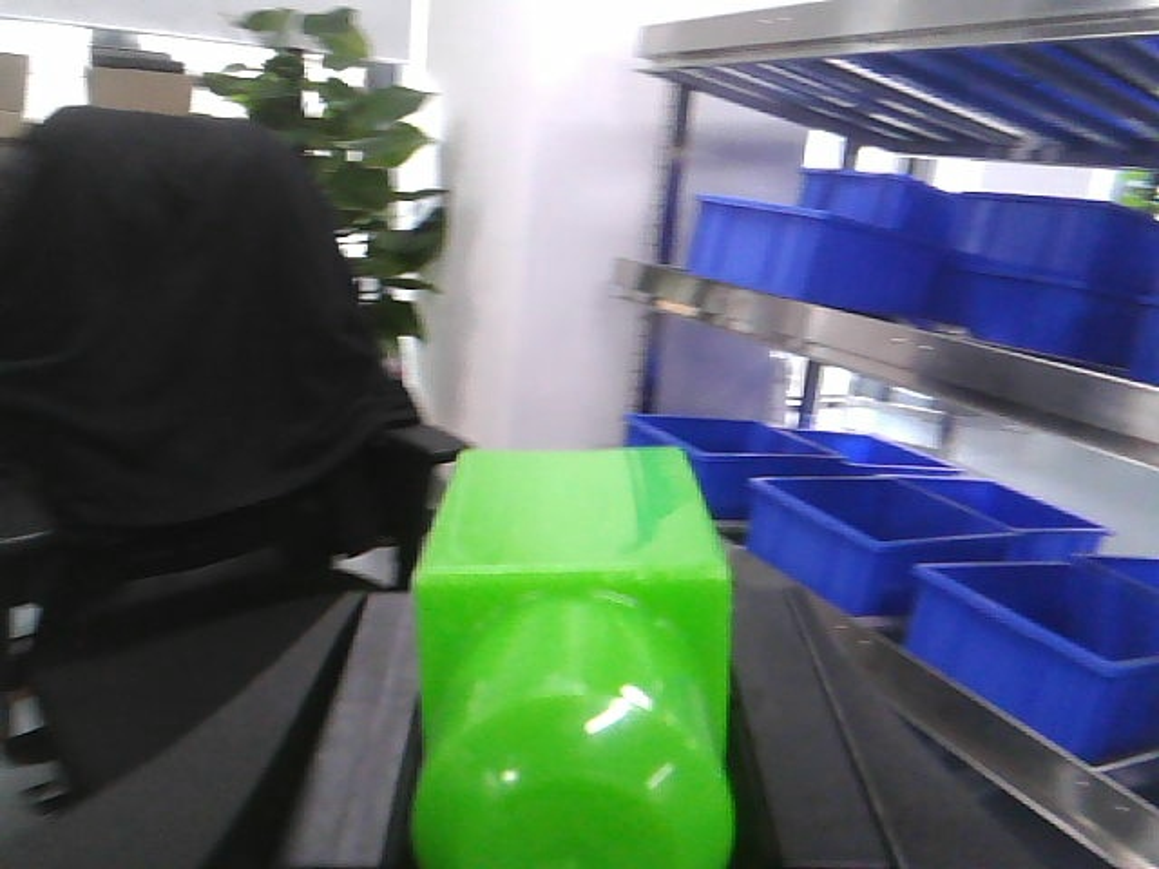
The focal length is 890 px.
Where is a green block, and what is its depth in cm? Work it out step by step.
Location: (574, 544)
Edges: (419, 658), (730, 658)
Size in the image = 730 − 419 = 311 px
Actual size ≈ 2.9 cm
Depth = focal length × actual size / size in the image = 890 × 2.9 / 311 = 8.3 cm
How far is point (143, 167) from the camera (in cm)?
134.0
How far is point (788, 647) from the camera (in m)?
0.09
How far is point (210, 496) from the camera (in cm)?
113.4
